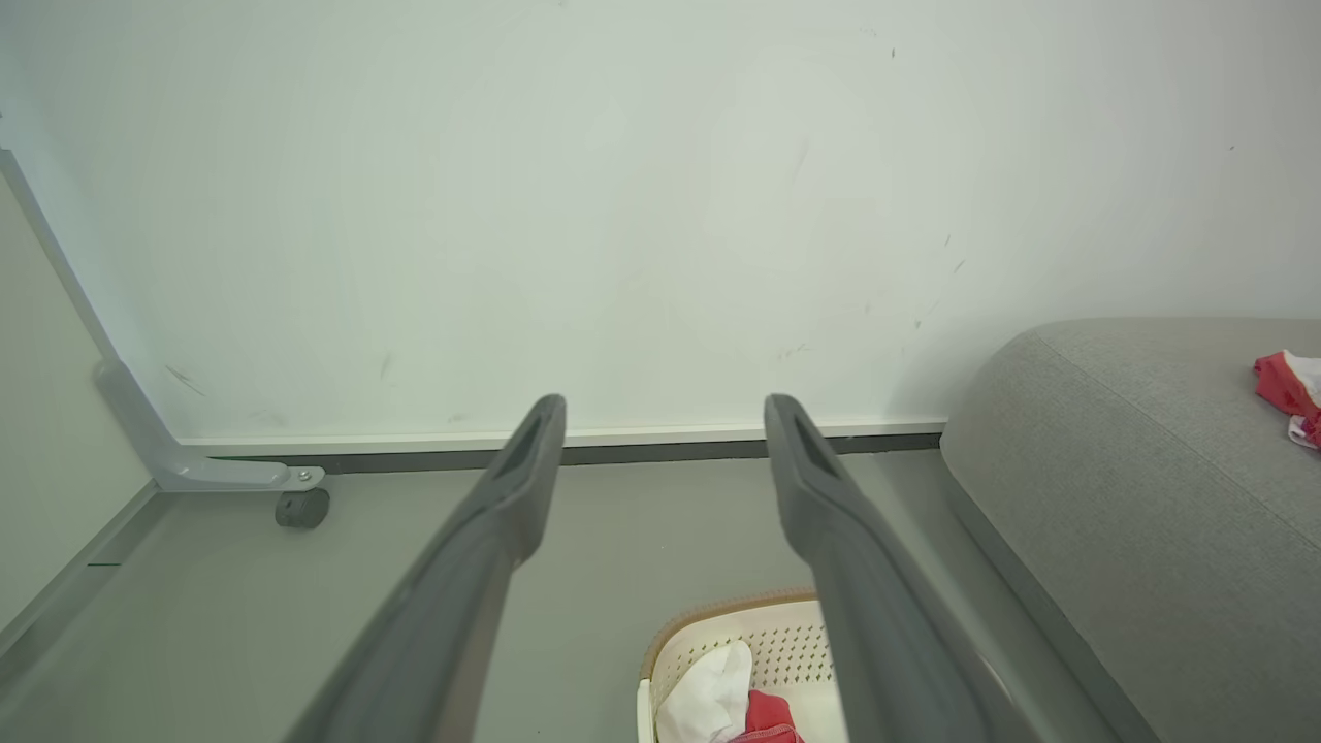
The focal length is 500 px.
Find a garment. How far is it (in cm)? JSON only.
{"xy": [704, 708], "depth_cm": 44.4}
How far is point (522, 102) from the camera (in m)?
0.51
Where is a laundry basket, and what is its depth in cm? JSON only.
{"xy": [772, 620], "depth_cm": 48.5}
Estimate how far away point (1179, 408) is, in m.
0.45
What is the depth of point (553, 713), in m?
0.50
